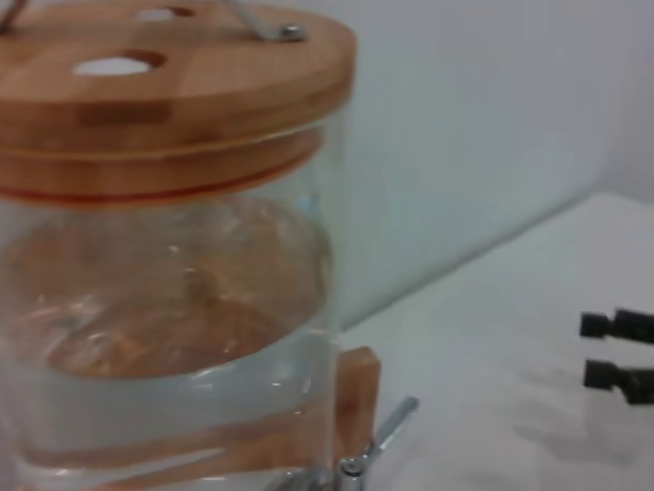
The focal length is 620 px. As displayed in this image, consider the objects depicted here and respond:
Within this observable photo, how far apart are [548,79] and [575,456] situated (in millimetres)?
380

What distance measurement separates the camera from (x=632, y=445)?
47.2cm

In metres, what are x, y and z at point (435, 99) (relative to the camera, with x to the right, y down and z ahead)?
(0.101, -0.130, 0.545)

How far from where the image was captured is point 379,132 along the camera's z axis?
1.689 feet

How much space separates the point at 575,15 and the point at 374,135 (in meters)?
0.28

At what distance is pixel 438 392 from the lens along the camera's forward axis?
514mm

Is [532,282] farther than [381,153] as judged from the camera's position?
Yes

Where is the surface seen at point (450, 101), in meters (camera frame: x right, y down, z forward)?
(0.116, -0.131, 0.559)

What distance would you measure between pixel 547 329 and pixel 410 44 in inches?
11.53

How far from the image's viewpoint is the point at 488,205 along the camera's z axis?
675 millimetres

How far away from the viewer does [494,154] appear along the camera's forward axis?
2.105 feet

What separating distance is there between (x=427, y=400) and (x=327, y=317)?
0.372 feet

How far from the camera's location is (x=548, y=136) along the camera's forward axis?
69.6cm

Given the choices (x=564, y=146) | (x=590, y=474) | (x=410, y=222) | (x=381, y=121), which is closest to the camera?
(x=590, y=474)

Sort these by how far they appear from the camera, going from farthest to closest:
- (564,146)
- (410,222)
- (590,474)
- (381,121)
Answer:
(564,146), (410,222), (381,121), (590,474)

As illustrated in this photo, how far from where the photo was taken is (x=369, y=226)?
556mm

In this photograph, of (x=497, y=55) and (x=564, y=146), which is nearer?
(x=497, y=55)

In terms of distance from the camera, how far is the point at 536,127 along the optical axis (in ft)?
2.21

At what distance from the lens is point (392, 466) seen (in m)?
0.45

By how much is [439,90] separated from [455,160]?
82 millimetres

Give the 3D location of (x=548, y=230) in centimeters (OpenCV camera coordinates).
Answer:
(27.6, -2.2, 75.8)

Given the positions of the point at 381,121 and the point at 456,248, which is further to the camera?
the point at 456,248

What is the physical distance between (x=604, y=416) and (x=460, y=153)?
26.3 cm
